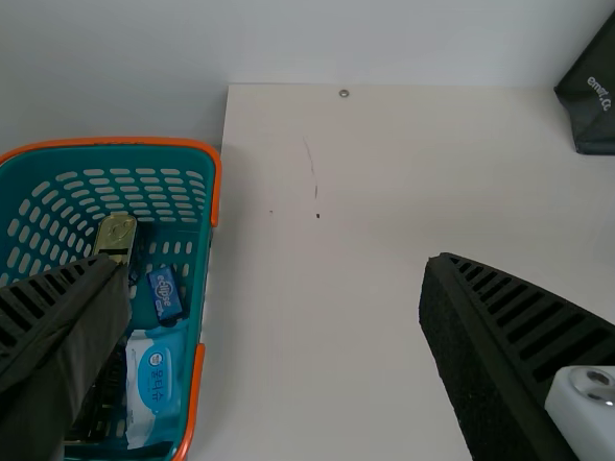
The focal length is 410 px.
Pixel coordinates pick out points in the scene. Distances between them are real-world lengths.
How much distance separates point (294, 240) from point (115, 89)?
362 millimetres

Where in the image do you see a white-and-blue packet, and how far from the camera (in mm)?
(154, 386), 486 mm

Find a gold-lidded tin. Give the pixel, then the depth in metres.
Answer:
(118, 233), 0.585 metres

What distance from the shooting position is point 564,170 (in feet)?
1.77

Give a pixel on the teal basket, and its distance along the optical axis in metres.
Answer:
(199, 288), 0.405 metres

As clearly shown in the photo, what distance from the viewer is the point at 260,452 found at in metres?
0.39

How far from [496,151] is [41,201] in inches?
23.66

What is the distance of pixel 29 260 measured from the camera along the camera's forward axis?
19.36 inches

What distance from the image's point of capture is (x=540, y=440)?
0.06 metres

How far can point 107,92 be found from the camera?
0.60 metres

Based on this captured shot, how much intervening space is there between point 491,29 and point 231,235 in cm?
42.1

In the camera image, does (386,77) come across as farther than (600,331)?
Yes

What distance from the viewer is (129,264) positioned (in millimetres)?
569

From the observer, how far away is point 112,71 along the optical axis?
56.3 centimetres

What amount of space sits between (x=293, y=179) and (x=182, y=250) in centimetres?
22.4

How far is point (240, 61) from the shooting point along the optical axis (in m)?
0.55

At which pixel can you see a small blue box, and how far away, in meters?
(164, 294), 0.569 meters

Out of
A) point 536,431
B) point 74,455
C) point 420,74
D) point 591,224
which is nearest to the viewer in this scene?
point 536,431

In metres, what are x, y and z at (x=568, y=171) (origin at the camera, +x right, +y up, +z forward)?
(0.346, 0.078, 0.540)

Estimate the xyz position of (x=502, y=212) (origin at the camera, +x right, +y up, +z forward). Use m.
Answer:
(0.244, 0.023, 0.510)

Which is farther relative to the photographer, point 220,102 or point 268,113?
point 220,102
